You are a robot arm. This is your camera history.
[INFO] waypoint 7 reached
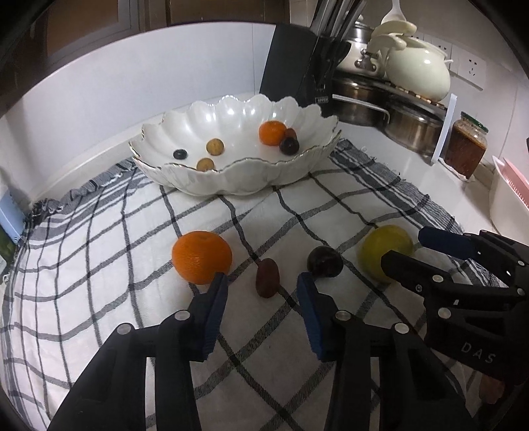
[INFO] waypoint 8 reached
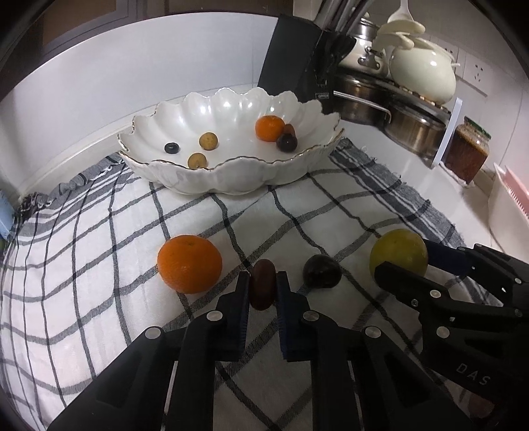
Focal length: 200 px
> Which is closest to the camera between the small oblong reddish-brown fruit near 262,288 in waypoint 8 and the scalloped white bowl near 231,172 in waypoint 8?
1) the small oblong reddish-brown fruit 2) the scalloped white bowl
1) the small oblong reddish-brown fruit
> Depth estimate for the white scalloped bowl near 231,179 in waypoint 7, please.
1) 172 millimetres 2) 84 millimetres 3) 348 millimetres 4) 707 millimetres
1) 172 millimetres
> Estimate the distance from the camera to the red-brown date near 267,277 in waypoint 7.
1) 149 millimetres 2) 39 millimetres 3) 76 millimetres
1) 149 millimetres
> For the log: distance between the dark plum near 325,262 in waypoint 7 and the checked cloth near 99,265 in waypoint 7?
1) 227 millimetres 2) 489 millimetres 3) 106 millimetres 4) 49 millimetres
1) 227 millimetres
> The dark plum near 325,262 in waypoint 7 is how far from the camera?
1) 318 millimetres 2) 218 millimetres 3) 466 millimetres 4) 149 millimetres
4) 149 millimetres
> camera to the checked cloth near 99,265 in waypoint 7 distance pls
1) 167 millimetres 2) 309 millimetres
1) 167 millimetres
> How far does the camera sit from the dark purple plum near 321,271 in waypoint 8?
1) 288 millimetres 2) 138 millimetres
2) 138 millimetres
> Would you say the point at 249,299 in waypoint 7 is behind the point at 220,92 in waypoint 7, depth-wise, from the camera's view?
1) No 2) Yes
1) No
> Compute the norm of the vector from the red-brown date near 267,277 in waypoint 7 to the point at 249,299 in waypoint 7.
23 millimetres
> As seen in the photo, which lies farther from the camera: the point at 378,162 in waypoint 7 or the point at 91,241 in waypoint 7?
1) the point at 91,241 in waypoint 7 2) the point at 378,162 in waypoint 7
2) the point at 378,162 in waypoint 7
